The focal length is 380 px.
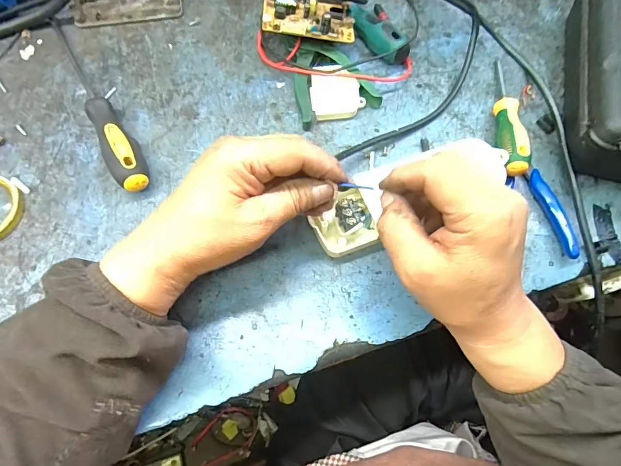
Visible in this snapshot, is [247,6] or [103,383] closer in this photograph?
[103,383]

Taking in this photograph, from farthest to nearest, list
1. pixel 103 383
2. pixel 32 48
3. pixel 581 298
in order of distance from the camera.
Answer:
pixel 32 48 > pixel 581 298 > pixel 103 383

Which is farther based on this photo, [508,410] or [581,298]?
[581,298]

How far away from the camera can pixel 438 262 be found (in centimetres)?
23.2

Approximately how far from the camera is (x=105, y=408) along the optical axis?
241 mm

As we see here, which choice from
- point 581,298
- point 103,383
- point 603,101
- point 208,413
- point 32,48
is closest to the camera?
point 103,383

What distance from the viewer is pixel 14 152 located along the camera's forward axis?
0.381 m

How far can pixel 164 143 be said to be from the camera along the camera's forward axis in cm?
38.6

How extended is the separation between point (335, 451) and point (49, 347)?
12.43 inches

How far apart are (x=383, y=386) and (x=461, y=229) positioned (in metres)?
0.265

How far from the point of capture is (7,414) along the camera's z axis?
216 mm

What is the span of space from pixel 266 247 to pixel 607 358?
4.204ft

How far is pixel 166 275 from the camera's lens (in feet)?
0.822

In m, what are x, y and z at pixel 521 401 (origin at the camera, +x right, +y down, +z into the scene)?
(0.141, 0.113, 0.257)

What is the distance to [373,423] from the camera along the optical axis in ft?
1.428

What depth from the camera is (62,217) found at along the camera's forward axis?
0.355 metres

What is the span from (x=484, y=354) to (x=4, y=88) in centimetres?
52.3

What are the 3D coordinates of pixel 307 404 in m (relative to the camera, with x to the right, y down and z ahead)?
(-0.004, 0.206, 0.463)

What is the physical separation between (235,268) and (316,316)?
0.083 metres

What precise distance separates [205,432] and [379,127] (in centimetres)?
95.5

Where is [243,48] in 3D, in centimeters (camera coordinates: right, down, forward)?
(-7.6, -20.9, 43.6)

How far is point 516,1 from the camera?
473 millimetres

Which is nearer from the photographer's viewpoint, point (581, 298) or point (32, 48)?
point (581, 298)
